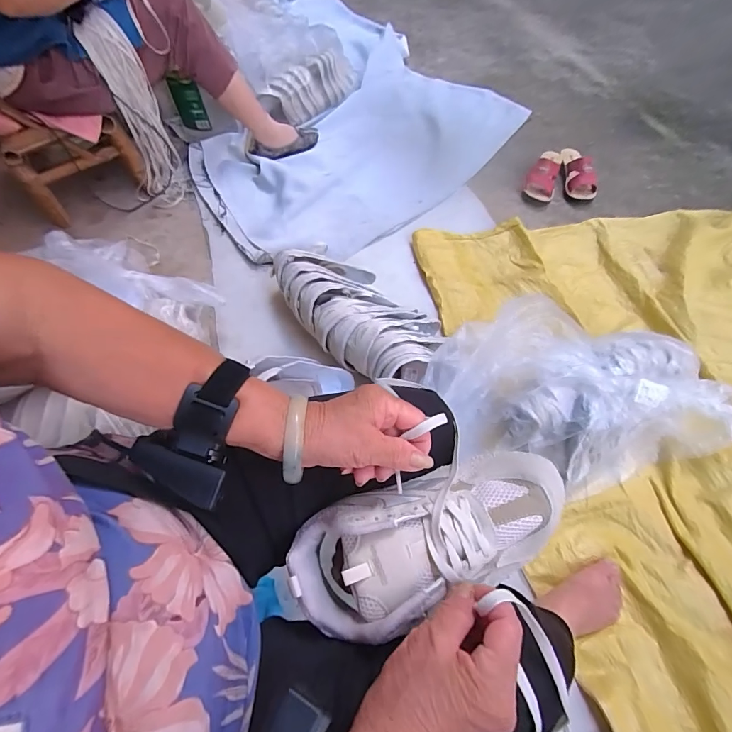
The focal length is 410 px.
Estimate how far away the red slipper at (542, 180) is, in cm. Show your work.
Opposite edges: (549, 151), (535, 201)
Physical size across the view ≈ 15.7 cm
Size in pixels = √((549 − 535)² + (201 − 151)²) = 52 px
Depth = focal length × physical size ÷ size in pixels = 410 × 15.7 ÷ 52 = 123.8 cm
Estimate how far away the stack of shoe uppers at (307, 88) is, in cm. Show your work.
Opposite edges: (269, 113), (350, 65)
Physical size across the view ≈ 30.3 cm
Size in pixels = √((350 − 269)² + (113 − 65)²) = 94 px
Depth = focal length × physical size ÷ size in pixels = 410 × 30.3 ÷ 94 = 132.2 cm
